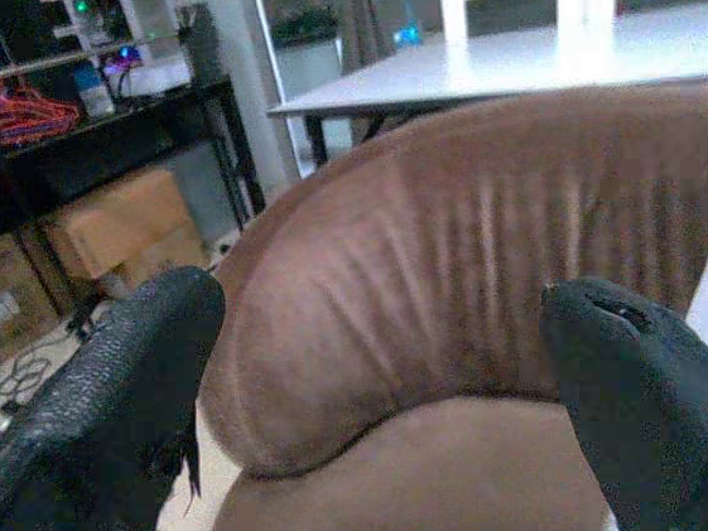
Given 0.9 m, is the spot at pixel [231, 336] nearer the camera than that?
Yes
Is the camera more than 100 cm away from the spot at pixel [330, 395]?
No
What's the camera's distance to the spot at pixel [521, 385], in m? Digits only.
0.653
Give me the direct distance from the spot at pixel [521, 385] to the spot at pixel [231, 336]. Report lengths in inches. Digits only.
14.3
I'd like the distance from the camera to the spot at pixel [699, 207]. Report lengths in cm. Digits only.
52.3
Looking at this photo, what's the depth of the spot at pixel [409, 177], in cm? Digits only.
64.8
